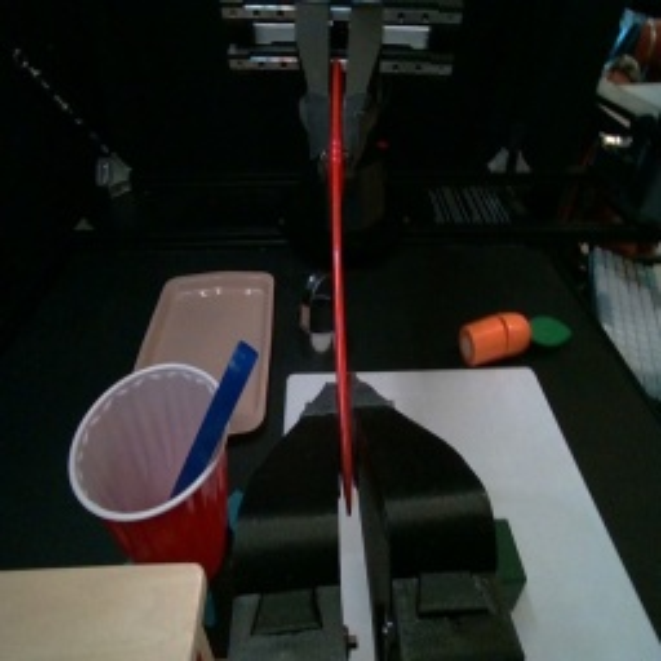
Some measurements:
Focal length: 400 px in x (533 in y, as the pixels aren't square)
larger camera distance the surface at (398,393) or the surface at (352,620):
surface at (398,393)
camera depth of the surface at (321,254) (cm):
59.1
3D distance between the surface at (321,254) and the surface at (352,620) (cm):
39.3
